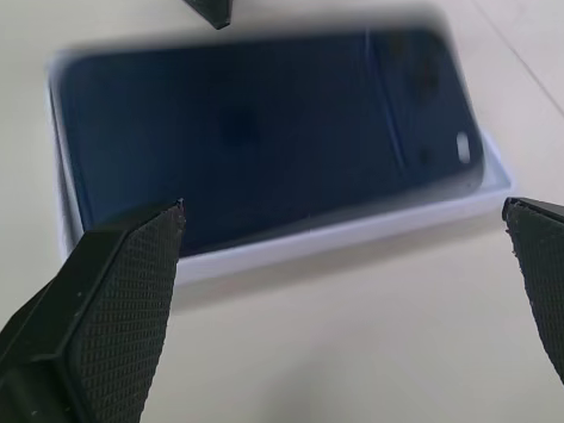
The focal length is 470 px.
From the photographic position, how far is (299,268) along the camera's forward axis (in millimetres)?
169

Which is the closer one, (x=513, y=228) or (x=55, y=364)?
(x=55, y=364)

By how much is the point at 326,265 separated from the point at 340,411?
49 millimetres

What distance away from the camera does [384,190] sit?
0.186m

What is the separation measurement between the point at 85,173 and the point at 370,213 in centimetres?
10.4

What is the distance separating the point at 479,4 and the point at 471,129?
122mm

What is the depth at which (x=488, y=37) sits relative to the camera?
264mm

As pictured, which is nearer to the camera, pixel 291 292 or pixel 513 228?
pixel 513 228

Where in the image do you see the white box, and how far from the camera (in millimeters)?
(287, 243), 168 millimeters

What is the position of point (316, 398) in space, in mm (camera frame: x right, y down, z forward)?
(11, 56, 144)

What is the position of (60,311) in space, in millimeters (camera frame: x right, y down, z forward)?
(-29, 13, 63)

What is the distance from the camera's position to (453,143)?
202 mm

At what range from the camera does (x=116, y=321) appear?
0.069 metres

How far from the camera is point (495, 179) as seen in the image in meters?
0.204

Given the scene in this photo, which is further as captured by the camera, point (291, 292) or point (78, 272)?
point (291, 292)

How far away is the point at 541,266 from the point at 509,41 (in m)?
0.228

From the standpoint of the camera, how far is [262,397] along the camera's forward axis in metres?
0.141

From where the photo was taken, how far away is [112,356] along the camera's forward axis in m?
0.068
